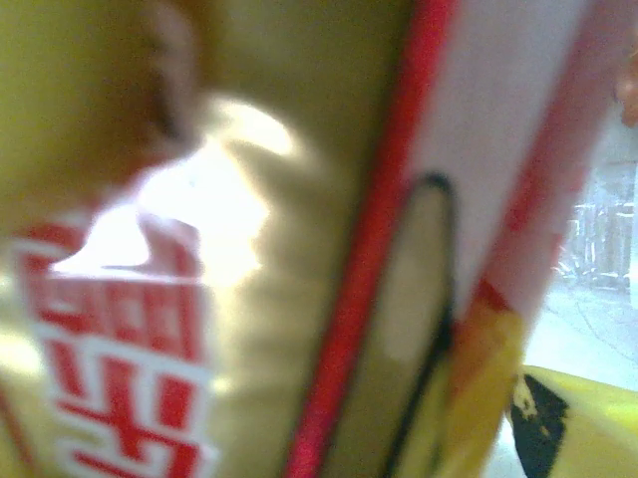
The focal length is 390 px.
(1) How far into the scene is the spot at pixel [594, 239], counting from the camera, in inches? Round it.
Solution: 8 in.
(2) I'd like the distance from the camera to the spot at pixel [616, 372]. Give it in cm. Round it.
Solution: 19 cm.
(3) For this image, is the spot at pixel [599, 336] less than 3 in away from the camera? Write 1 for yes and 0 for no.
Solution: 0
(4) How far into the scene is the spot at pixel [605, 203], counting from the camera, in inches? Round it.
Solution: 8 in.
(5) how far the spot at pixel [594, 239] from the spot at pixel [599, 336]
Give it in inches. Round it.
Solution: 2 in.
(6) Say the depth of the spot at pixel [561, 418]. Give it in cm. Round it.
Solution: 8 cm.
